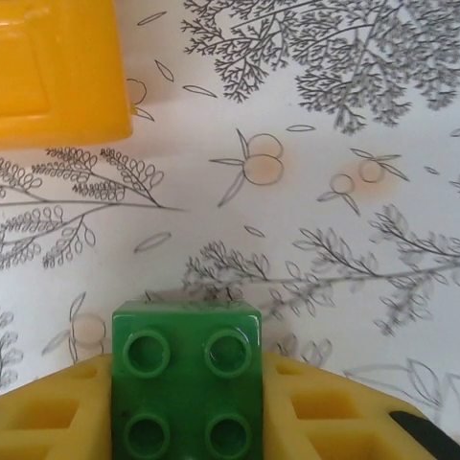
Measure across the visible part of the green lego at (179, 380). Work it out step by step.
Physical size ≈ 3.0 cm
Opposite edges: (112, 380), (261, 380)
Size in pixels = 261 − 112 = 149 px
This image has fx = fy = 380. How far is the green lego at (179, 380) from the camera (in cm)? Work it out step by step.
Depth = focal length × physical size ÷ size in pixels = 380 × 3.0 ÷ 149 = 7.7 cm
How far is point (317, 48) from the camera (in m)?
0.108
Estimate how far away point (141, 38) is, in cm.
11.0
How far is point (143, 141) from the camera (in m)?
0.107
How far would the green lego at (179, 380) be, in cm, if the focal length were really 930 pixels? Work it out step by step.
Depth = focal length × physical size ÷ size in pixels = 930 × 3.0 ÷ 149 = 18.7 cm
